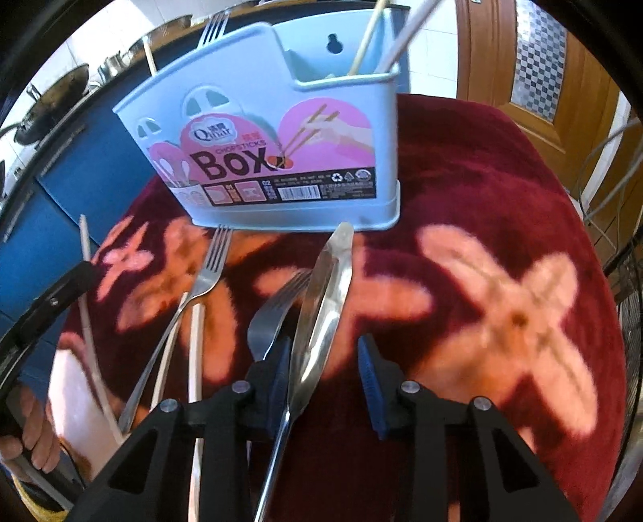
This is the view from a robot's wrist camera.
the pale chopstick near (196, 361) camera range:
5.0 inches.
the steel knife near (324, 297) depth from viewpoint:
5.2 inches.
the dark fork near (273, 317) distance to camera:
5.0 inches.
the dark red flowered cloth near (462, 193) depth value:
6.7 inches.
nearest to cam (the longer fork near (209, 269)|the light blue utensil box near (289, 133)):
The light blue utensil box.
closer one (the point at (277, 446), the point at (150, 226)):
The point at (277, 446).
the point at (384, 368) distance from viewpoint:
3.6 inches.
